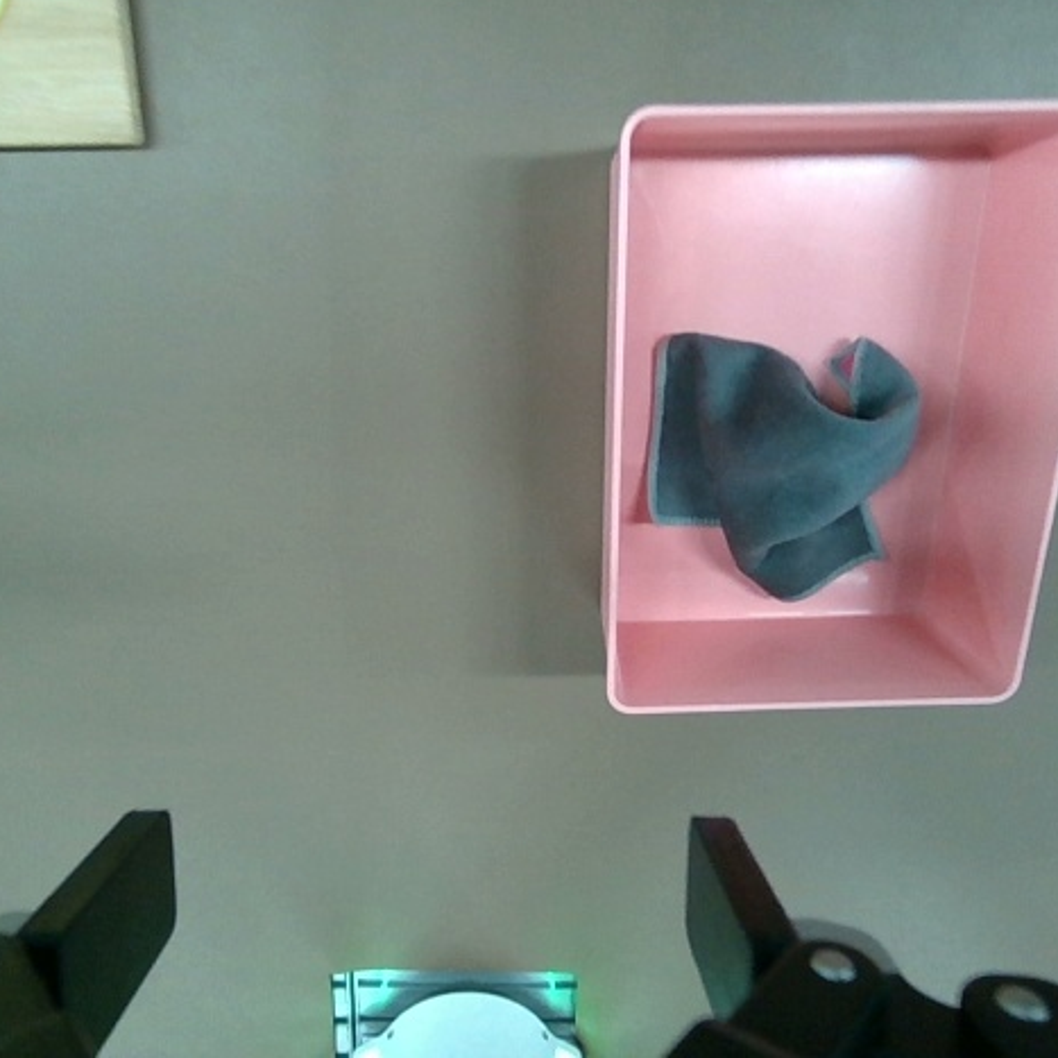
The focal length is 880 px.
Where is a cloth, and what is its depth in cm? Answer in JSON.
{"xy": [775, 456], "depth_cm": 51.7}
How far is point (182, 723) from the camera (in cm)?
61.6
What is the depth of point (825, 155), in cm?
50.1
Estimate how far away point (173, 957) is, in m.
0.684
